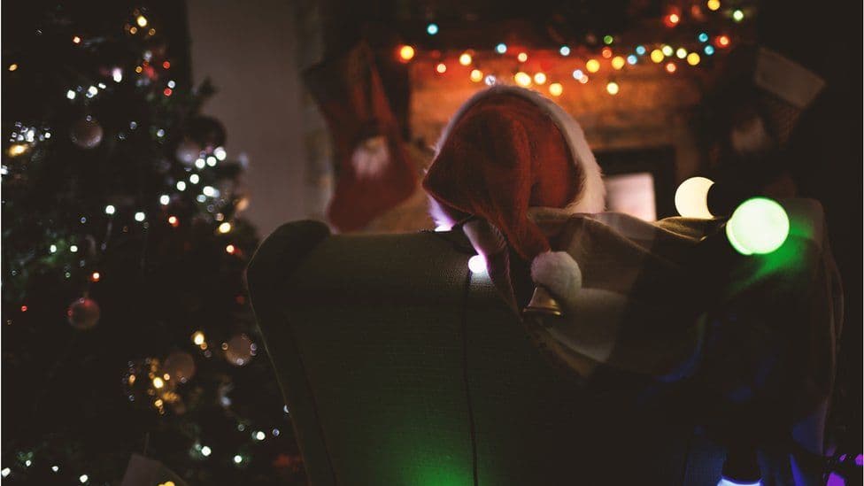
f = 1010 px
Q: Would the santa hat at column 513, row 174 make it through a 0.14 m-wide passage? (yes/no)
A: No.
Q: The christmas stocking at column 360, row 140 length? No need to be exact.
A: 0.5 m.
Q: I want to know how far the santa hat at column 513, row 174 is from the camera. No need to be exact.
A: 1.4 m.
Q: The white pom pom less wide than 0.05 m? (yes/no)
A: No.
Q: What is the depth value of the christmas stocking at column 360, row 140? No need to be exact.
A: 2.8 m.
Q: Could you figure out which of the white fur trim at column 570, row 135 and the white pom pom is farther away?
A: The white fur trim.
